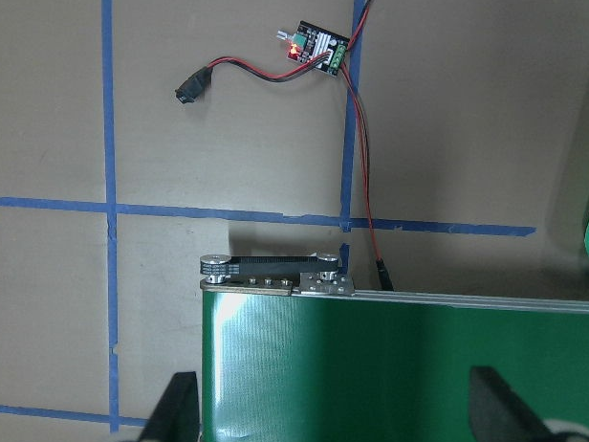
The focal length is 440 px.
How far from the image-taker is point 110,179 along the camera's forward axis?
0.451m

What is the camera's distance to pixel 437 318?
377 millimetres

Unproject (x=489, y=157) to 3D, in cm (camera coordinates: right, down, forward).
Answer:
(18.6, -6.1, 42.3)

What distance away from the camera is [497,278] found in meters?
0.441

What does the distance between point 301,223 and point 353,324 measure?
0.116 m

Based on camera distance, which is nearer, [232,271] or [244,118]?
[232,271]

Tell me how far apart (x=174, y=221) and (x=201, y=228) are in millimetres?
28

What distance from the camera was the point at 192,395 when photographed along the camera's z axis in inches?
5.50

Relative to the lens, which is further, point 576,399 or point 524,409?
point 576,399

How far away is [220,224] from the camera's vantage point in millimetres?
451

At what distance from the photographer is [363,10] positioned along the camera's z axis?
0.410 meters

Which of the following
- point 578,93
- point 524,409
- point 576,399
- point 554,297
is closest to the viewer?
point 524,409

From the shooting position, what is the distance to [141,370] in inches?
19.01

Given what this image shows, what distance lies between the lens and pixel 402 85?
0.419 meters

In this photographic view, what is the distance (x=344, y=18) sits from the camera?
1.353 feet

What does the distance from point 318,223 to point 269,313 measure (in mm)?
108

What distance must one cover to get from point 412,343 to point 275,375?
0.123 meters

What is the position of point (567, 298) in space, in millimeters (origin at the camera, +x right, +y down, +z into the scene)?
(271, 77, 439)

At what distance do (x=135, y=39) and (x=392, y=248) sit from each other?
32.3cm

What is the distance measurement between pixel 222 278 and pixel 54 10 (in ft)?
1.012

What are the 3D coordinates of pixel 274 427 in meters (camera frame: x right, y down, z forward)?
(-0.018, 0.187, 0.402)

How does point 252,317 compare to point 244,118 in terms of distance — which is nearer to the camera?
point 252,317

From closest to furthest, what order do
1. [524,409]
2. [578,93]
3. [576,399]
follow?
[524,409]
[576,399]
[578,93]
